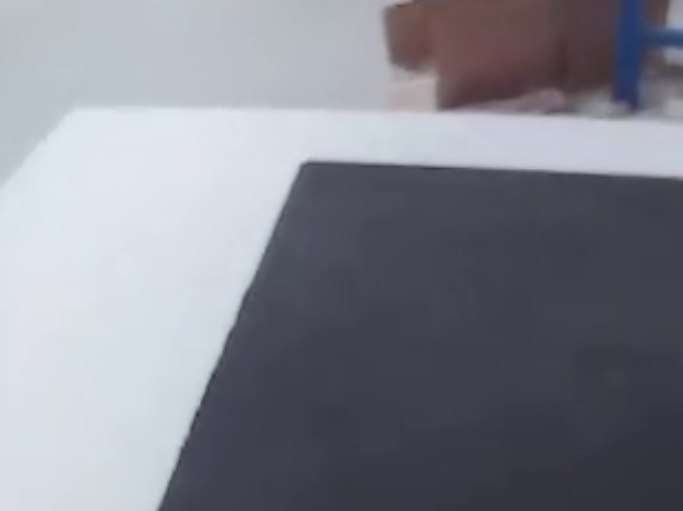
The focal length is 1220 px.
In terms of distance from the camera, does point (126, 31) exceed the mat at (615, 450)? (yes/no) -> Yes.
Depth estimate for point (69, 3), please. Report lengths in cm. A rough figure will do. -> The depth is 428 cm.
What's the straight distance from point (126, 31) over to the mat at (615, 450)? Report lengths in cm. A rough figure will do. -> I get 348 cm.
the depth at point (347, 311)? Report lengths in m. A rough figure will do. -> I'd say 0.80 m.
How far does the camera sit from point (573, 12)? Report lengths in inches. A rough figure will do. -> Looks like 126 in.
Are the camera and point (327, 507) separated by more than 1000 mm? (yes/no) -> No.
